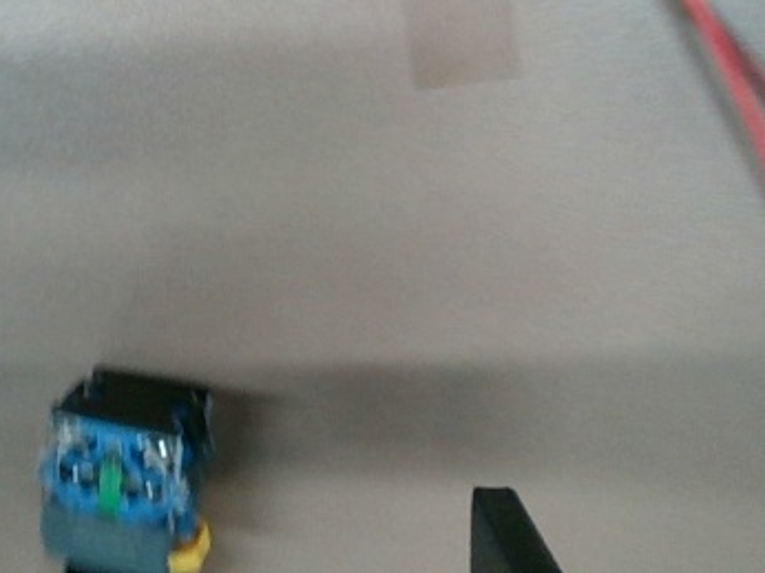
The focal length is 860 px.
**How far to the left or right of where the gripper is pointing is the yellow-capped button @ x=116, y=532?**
Left: 28 millimetres.

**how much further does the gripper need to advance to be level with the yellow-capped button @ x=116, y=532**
~36 millimetres.

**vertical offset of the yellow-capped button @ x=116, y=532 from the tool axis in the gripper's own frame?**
Down: 23 millimetres.

